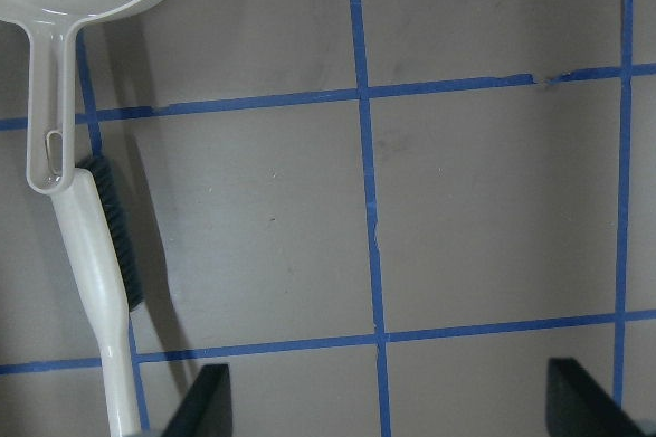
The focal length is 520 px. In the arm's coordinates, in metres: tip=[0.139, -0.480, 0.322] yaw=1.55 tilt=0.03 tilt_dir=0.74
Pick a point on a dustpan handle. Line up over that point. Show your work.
Dustpan handle: at (51, 70)
Where the gripper would land: (356, 203)
Gap right in the image: about -0.235 m
Gap up in the image: about 0.120 m
Image right, in the arm's axes = (cos(yaw), sin(yaw)) = (cos(1.55), sin(1.55)) = (0.021, 1.000)
Image up, in the arm's axes = (-sin(yaw), cos(yaw)) = (-1.000, 0.021)
Move = gap right * image right + gap up * image up = -0.235 * (0.021, 1.000) + 0.120 * (-1.000, 0.021) = (-0.125, -0.232) m
Goal = tip + move = (0.139, -0.480) + (-0.125, -0.232) = (0.014, -0.712) m
Length of the move = sqrt((-0.125)^2 + (-0.232)^2) = 0.264 m
Lined up before the move (within 0.02 m)? 0.264 >= 0.02, so no
